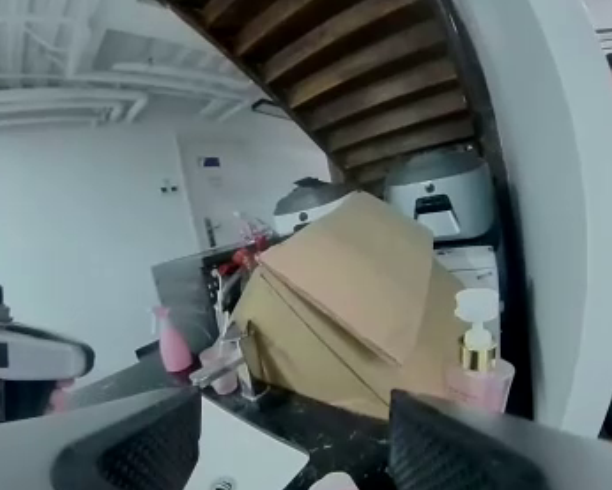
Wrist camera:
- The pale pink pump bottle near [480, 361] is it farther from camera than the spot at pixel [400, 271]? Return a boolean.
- False
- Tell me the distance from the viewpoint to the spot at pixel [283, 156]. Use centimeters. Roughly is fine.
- 376 cm
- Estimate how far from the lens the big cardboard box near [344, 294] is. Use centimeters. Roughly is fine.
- 39 cm
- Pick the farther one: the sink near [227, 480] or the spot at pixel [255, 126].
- The spot at pixel [255, 126]
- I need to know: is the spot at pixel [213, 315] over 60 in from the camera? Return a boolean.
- False
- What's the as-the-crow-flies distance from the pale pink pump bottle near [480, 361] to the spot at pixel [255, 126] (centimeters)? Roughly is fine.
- 372 cm
